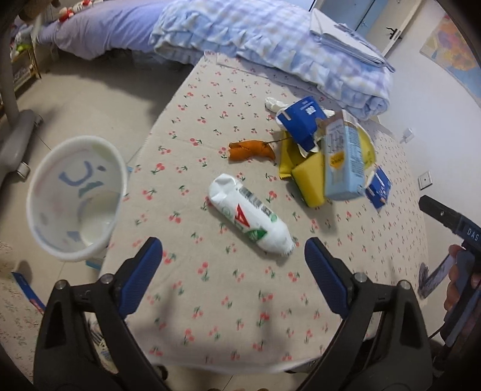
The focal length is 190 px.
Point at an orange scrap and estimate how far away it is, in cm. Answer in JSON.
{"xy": [251, 150], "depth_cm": 25.2}
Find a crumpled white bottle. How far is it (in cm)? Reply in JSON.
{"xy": [251, 215], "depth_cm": 18.9}
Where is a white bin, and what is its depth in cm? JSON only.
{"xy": [76, 198], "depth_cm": 28.5}
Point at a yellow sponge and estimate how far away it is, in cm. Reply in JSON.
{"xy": [309, 180], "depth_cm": 22.3}
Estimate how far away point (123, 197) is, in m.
0.193
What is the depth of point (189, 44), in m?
0.373
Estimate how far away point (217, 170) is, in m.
0.239
